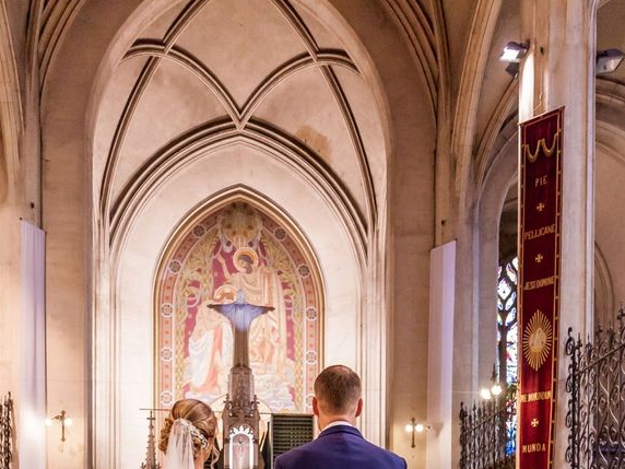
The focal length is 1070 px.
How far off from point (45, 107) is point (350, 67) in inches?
271

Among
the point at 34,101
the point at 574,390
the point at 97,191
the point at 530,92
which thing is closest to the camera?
the point at 574,390

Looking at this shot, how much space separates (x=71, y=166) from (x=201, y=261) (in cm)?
1064

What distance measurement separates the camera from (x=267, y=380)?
24649 millimetres

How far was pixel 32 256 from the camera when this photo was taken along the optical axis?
1376 cm

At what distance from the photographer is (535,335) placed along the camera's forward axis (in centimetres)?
982

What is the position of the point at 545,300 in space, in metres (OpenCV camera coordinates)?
(2.14, 0.60, 9.78)

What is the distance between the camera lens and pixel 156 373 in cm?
2436

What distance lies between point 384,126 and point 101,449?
10554mm

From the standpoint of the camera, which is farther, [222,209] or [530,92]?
[222,209]

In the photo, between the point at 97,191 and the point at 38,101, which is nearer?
the point at 38,101

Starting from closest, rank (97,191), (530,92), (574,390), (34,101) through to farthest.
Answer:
(574,390), (530,92), (34,101), (97,191)

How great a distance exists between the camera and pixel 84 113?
1471 centimetres

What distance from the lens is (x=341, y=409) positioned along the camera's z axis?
10.9 ft

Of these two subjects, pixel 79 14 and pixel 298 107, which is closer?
pixel 79 14

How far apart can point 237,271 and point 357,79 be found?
6.56 metres

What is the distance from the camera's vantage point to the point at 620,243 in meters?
19.8

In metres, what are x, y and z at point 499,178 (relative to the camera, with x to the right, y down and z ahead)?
(3.15, -0.94, 17.95)

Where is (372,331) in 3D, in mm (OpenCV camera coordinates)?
(1314, 2145, 23514)

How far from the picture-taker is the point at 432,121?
15328 mm

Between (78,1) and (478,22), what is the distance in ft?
18.2

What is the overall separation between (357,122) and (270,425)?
7.18 meters

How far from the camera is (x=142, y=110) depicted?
22.1 meters
